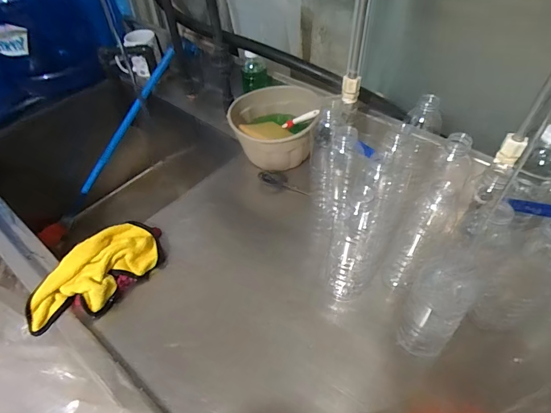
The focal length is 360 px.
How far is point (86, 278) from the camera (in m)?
0.55
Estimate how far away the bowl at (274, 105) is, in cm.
73.0
